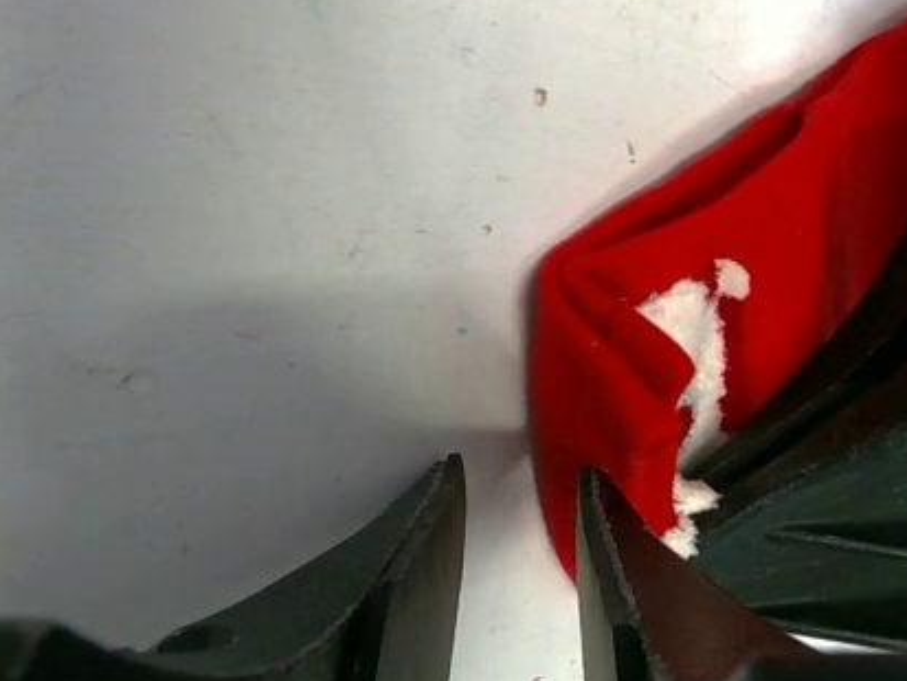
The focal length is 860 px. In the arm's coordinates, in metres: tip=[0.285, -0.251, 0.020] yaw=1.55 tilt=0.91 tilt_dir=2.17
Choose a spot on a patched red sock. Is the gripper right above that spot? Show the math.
Patched red sock: pixel (684, 308)
Spot straight below the gripper: (475, 461)
Offset right in the image ≈ 0.041 m
Offset up in the image ≈ 0.024 m
Image right, in the arm's axes = (cos(yaw), sin(yaw)) = (cos(1.55), sin(1.55)) = (0.021, 1.000)
Image up, in the arm's axes = (-sin(yaw), cos(yaw)) = (-1.000, 0.021)
Move = offset right × image right + offset up × image up = 0.041 × (0.021, 1.000) + 0.024 × (-1.000, 0.021) = (-0.023, 0.042) m
New position = tip + move = (0.285, -0.251) + (-0.023, 0.042) = (0.262, -0.209) m
Distance to move = √((-0.023)² + 0.042²) = 0.048 m
Lined up (within 0.02 m)? 0.048 ≥ 0.02, so no
